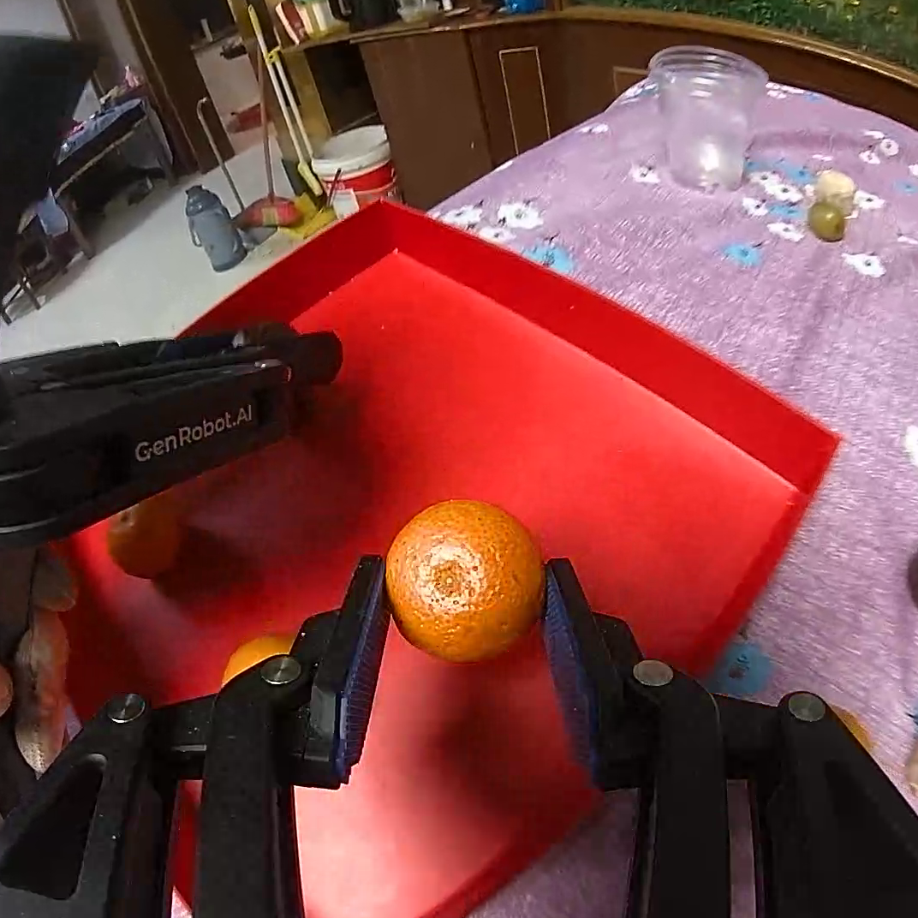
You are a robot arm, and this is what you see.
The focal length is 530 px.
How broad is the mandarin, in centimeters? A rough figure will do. 3cm.
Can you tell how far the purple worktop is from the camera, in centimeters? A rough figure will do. 20cm.
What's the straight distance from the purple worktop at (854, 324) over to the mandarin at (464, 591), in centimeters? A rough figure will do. 23cm.
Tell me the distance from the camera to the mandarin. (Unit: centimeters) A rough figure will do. 10cm.
